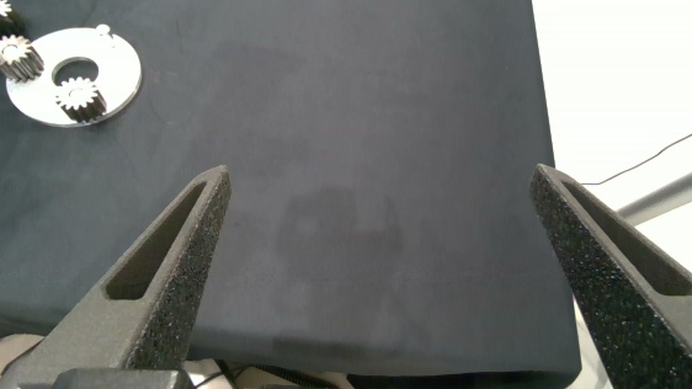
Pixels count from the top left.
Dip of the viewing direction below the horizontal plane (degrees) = 65
